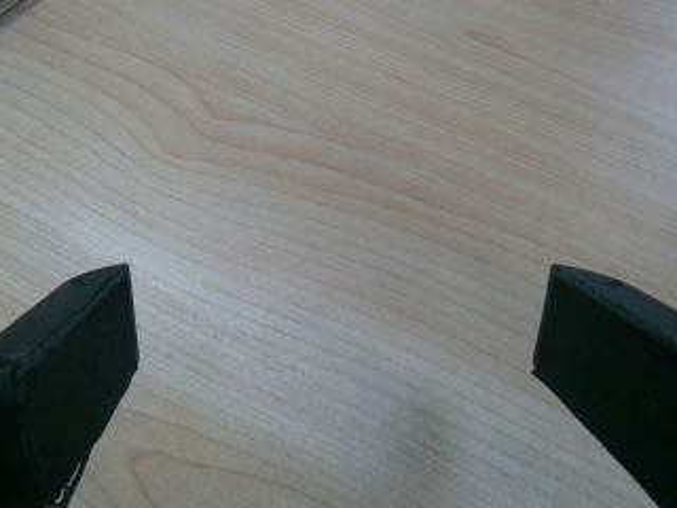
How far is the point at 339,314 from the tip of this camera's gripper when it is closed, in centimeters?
3.7

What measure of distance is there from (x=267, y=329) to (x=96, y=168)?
9.1cm

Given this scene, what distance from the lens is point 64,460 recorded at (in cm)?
6.4

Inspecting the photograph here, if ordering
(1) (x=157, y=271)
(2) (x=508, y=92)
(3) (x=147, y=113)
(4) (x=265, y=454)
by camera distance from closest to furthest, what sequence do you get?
1. (4) (x=265, y=454)
2. (1) (x=157, y=271)
3. (3) (x=147, y=113)
4. (2) (x=508, y=92)

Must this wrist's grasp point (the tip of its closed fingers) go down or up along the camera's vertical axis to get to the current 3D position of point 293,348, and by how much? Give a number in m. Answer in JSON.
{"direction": "down", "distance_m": 0.022}

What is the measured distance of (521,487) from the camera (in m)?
0.130

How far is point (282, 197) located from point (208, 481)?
9.5 cm

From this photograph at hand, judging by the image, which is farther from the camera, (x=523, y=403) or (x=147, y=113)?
(x=147, y=113)

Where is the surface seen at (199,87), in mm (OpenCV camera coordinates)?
(-59, -70, 190)

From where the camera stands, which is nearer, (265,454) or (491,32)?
(265,454)

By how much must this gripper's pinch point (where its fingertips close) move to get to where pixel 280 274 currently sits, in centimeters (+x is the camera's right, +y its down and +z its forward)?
(-1.8, 0.0, 3.9)

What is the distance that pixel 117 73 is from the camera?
0.189 metres

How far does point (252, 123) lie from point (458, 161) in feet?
0.269

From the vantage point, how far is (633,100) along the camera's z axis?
0.685 ft

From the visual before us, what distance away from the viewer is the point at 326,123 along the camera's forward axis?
0.186m

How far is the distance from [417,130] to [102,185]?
0.124m

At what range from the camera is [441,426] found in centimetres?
13.5

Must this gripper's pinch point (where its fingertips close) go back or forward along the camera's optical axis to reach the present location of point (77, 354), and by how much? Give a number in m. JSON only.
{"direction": "back", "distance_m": 0.045}

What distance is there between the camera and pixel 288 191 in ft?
0.552

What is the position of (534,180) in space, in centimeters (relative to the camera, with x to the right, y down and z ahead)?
(7.4, -2.8, 18.2)

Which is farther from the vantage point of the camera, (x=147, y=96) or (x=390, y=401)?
(x=147, y=96)

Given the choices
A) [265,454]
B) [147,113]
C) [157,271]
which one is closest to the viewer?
[265,454]

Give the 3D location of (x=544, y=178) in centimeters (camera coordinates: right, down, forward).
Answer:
(7.8, -2.9, 18.3)

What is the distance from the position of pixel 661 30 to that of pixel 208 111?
0.719ft

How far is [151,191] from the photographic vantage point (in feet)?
0.532

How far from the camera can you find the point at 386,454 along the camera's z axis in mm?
130
